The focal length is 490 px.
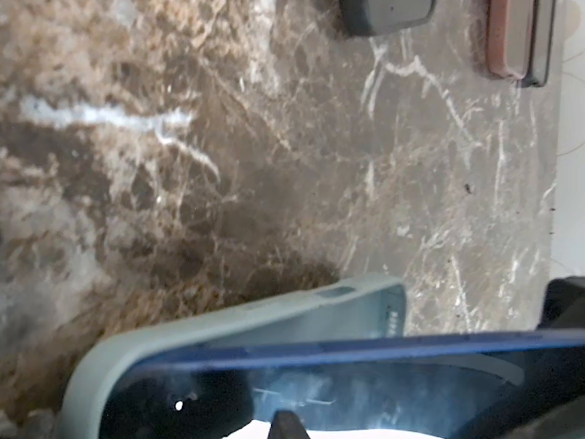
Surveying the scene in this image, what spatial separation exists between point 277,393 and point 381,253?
0.436 ft

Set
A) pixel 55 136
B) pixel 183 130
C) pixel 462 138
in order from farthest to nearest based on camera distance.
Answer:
pixel 462 138, pixel 183 130, pixel 55 136

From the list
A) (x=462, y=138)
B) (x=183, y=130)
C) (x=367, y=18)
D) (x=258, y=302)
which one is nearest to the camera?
(x=183, y=130)

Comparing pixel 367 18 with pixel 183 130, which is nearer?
pixel 183 130

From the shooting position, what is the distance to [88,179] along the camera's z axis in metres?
0.095

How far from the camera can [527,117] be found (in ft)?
1.634

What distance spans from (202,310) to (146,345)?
0.036 metres

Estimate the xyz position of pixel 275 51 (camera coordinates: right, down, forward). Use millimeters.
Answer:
(-6, -48, 149)

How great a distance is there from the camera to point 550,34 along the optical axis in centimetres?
49.0

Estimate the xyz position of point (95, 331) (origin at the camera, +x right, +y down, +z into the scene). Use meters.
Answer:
(-0.043, 0.023, 0.102)

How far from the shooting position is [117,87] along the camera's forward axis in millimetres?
98

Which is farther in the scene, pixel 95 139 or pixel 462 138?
pixel 462 138

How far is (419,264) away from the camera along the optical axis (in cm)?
28.2

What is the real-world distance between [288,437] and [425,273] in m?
0.212

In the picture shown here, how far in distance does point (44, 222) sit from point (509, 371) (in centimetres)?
12.4

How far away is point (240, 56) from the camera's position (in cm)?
13.5

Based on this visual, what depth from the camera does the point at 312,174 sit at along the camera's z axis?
0.177 metres

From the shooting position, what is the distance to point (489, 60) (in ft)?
1.190

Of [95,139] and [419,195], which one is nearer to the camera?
[95,139]

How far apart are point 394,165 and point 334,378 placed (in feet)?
0.451

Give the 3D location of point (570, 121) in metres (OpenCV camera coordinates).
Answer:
(0.333, -0.121, 0.721)

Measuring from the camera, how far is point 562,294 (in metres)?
0.207

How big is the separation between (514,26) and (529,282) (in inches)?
10.82
